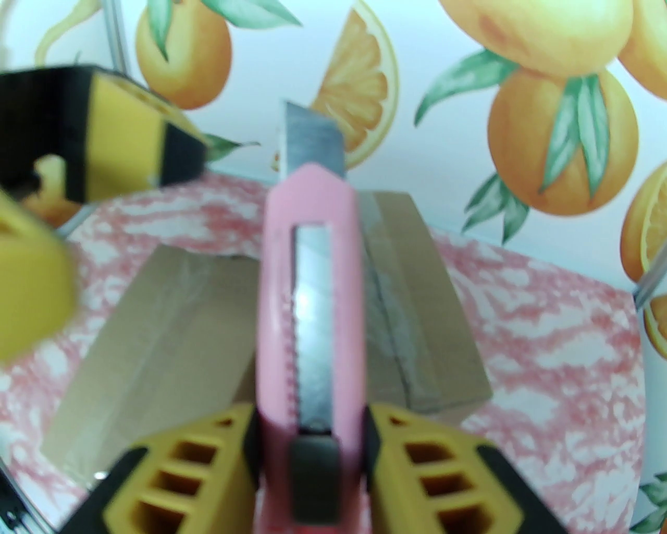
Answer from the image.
- Along the viewing direction, how far away is the surface at (457, 176)?
[A] 128.2 cm
[B] 51.5 cm
[C] 202.2 cm
[D] 81.3 cm
- B
- How far away does the surface at (517, 383) sit from the point where this was shot?
[A] 35.9 cm
[B] 75.4 cm
- A
- How far off is the surface at (370, 243) from whoever took this picture?
[A] 30.0 cm
[B] 48.2 cm
- A
- How far is the surface at (370, 243) to the surface at (153, 376)?
[A] 2.6 cm
[B] 10.3 cm
[C] 5.1 cm
[D] 20.7 cm
- D
- How far is it from the surface at (457, 176) over to the surface at (215, 509)?
[A] 267.9 cm
[B] 55.8 cm
[C] 25.4 cm
[D] 122.2 cm
- B
- between the surface at (215, 509) and the surface at (73, 15) which is further from camera
[A] the surface at (215, 509)
[B] the surface at (73, 15)
- B
- please estimate depth for the surface at (153, 376)
[A] 91.9 cm
[B] 10.1 cm
[C] 21.1 cm
[D] 44.1 cm
- C
